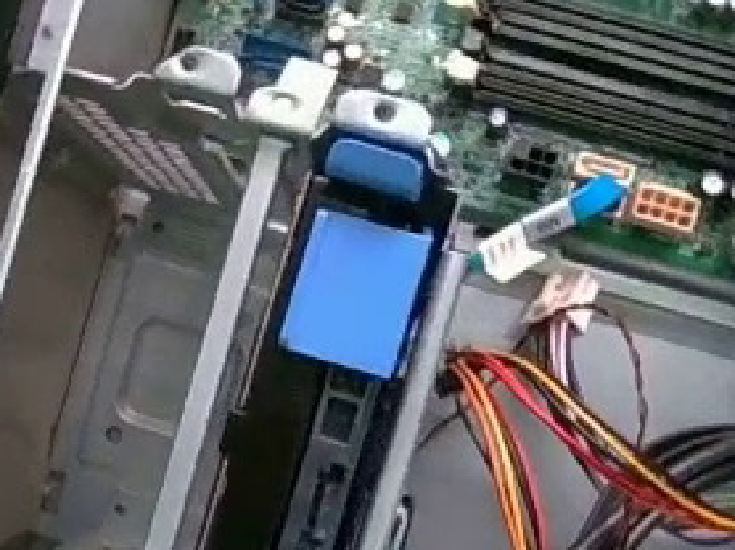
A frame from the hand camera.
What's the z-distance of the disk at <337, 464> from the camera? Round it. 19 cm.
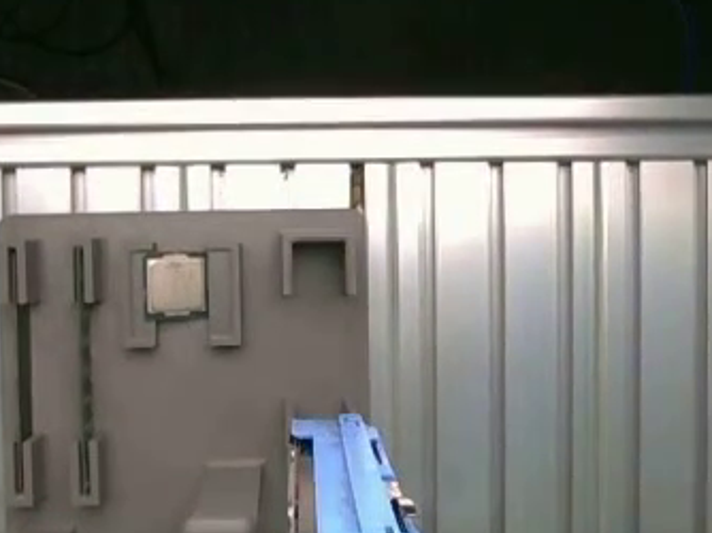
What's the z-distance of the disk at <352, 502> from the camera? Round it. 18 cm.
